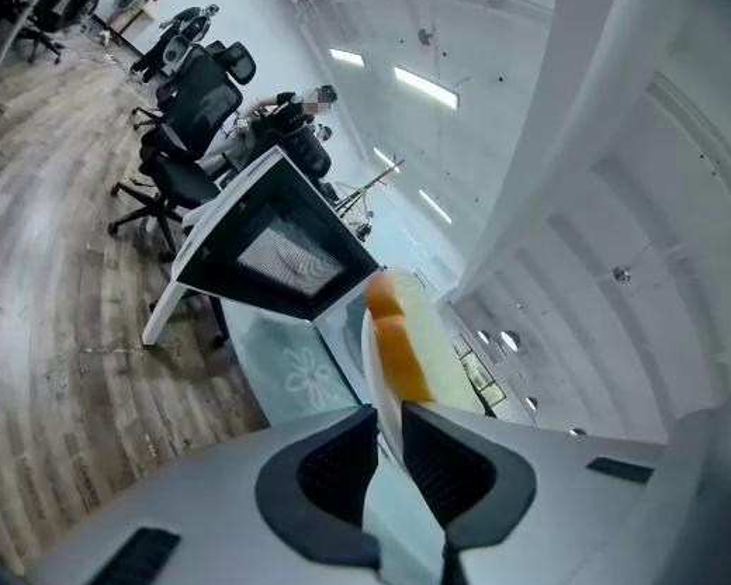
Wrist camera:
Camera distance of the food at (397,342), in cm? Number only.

11.1

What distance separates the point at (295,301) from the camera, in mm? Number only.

492

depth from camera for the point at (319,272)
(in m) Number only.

0.462

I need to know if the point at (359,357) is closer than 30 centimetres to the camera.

nope

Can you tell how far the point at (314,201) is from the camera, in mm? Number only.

314

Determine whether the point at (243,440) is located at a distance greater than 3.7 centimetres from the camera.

yep

